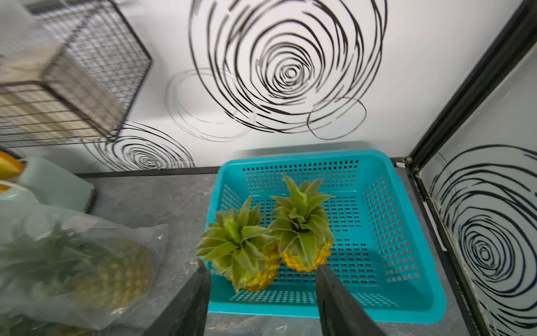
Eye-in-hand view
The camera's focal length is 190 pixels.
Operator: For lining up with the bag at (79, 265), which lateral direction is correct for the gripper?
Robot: left
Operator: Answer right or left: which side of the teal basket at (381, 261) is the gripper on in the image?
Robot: left
